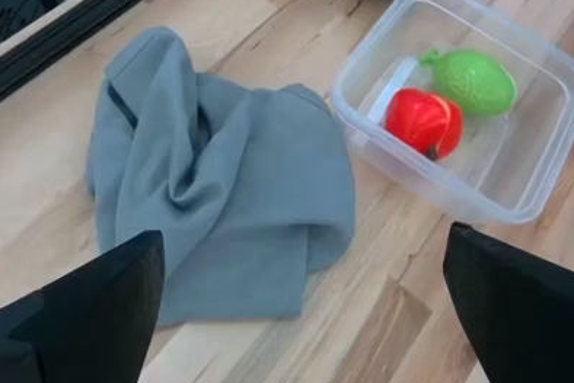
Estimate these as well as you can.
(1) From the camera's view, does the gripper sit left or right of the light green fruit at (475, 82)?
Solution: Left.
(2) Do your fingertips sit right of the red fruit at (423, 123)? True or false?
Solution: False.
(3) Does moving the gripper forward 14 cm result in the fingertips passing the red fruit at (423, 123)? True or false?
Solution: False.
